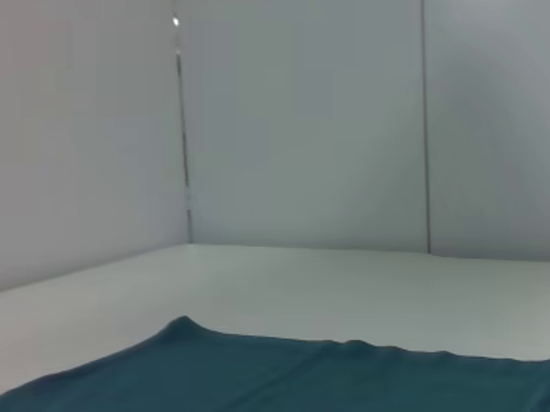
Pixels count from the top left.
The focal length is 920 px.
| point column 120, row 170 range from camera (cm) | 127.9 |
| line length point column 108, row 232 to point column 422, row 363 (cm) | 66.2 |
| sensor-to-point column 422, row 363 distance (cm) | 70.3 |
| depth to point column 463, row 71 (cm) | 110.8 |
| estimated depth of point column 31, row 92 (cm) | 115.4 |
